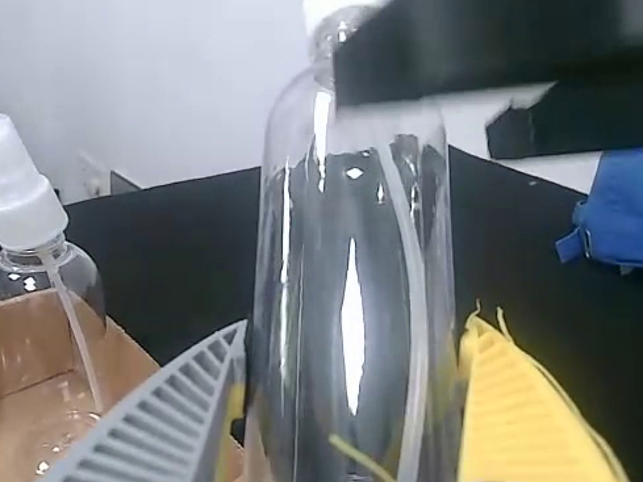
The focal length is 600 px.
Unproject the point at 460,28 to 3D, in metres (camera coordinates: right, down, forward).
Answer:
(0.018, -0.028, 0.079)

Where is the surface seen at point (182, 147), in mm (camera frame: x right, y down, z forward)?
(-296, -199, 1266)

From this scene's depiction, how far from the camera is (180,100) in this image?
1222 millimetres

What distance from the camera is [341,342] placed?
0.108m

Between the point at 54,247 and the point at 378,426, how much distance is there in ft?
0.410

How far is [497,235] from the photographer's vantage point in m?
0.527

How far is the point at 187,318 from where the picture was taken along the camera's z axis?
37.2 cm

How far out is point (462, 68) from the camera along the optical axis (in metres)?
0.082

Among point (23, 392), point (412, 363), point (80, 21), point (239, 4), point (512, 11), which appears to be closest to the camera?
point (512, 11)

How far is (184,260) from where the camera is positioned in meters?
0.437

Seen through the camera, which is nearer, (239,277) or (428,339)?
(428,339)

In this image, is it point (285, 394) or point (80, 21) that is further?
point (80, 21)

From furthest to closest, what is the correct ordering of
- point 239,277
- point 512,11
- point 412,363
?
point 239,277 > point 412,363 > point 512,11

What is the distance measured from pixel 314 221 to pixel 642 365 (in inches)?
13.26

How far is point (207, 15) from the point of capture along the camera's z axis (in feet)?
3.558

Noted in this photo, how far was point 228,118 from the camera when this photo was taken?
1.140m

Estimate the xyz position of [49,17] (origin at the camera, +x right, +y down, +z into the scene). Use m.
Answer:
(-0.668, -0.549, 1.458)

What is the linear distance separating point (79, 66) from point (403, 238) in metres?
1.526

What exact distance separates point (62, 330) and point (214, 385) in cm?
11.9

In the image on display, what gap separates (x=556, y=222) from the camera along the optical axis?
0.563m

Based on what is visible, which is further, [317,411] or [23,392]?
[23,392]

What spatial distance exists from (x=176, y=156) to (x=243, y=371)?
48.45 inches
